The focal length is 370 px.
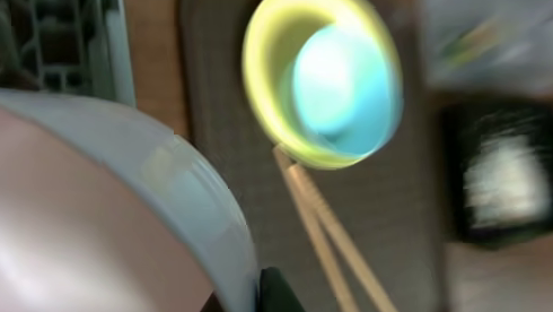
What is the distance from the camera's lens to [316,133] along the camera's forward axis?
362 mm

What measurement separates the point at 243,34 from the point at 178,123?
10.7 cm

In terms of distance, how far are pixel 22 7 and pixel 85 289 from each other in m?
0.22

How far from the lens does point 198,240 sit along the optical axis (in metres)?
0.07

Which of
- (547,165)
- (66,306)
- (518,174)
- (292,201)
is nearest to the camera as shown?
(66,306)

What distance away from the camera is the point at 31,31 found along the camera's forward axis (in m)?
0.24

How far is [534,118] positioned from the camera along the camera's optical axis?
59.6cm

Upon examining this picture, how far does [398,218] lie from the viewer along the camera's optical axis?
427 millimetres

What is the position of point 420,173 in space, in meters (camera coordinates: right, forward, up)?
(0.171, 0.452, -0.021)

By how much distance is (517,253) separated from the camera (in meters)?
0.55

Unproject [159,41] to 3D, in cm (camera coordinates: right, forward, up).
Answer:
(-9.8, 29.9, 9.6)

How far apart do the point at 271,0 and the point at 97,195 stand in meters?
0.29

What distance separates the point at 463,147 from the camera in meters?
0.50

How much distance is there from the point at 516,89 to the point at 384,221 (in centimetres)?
33.8

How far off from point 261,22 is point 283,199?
0.540 feet

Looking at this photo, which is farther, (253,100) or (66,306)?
(253,100)

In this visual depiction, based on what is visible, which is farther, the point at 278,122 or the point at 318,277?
the point at 318,277

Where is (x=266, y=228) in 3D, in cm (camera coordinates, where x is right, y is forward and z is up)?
(-0.9, 33.5, -6.6)

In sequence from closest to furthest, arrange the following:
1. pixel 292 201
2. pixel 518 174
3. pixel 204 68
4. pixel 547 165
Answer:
pixel 204 68, pixel 292 201, pixel 518 174, pixel 547 165

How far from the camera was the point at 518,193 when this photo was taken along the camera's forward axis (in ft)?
1.82

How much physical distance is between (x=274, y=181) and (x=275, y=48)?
12.4 centimetres

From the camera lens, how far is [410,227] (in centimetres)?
43.5

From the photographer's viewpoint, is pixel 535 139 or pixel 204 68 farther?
pixel 535 139
